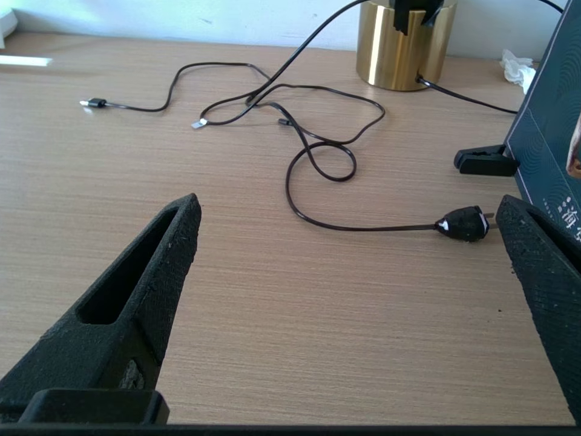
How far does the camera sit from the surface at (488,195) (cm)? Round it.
40 cm

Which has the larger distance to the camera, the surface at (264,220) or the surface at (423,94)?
the surface at (423,94)

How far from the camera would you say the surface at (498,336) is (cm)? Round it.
29 cm

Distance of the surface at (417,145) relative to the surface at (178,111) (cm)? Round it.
30 cm

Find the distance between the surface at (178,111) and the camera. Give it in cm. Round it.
50 cm

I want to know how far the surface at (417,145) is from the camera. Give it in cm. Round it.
46 cm

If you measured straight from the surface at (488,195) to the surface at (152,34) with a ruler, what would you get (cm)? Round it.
58 cm

